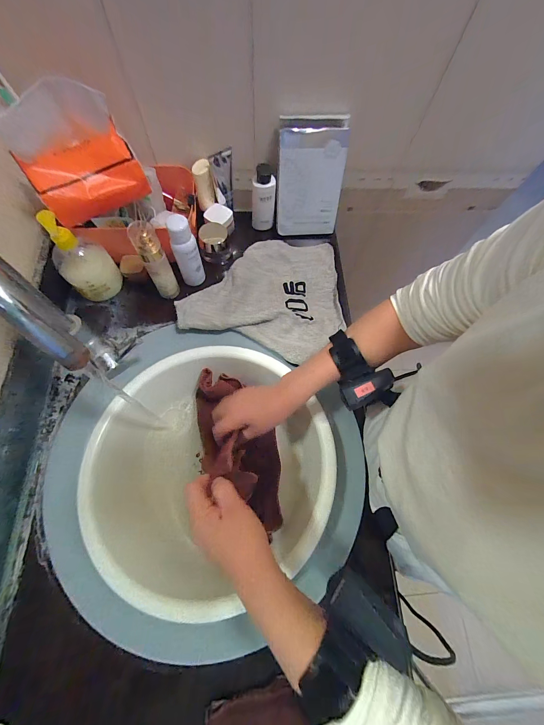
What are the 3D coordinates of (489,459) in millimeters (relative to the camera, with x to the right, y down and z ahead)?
(164, 73, 212)

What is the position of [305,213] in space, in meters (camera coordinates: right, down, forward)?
(0.071, -0.316, 0.596)

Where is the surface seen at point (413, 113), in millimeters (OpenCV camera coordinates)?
(255, -447, 506)

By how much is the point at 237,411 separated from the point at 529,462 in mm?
302

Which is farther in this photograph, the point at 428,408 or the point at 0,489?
the point at 0,489

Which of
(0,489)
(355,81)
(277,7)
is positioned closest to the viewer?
(277,7)

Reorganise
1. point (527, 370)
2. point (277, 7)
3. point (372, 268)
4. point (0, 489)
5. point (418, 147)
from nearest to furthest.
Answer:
1. point (527, 370)
2. point (277, 7)
3. point (0, 489)
4. point (418, 147)
5. point (372, 268)

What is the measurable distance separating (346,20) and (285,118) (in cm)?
17.5

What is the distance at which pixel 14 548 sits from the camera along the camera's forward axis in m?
0.40

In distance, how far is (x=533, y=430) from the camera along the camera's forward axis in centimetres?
18.6

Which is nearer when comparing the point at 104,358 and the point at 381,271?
the point at 104,358

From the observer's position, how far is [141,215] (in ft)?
1.89

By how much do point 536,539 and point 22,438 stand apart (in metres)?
0.58

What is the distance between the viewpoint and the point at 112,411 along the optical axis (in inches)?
17.63

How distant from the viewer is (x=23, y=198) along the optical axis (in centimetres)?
45.3

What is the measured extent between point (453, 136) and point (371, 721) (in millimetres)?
812

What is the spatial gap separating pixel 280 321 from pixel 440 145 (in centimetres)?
47.3

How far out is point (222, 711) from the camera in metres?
0.34

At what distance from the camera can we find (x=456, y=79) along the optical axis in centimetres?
45.4

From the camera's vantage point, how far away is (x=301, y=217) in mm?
601

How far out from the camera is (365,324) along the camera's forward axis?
14.53 inches

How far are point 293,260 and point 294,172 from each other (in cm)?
15.7

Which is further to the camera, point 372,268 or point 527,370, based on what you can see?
point 372,268
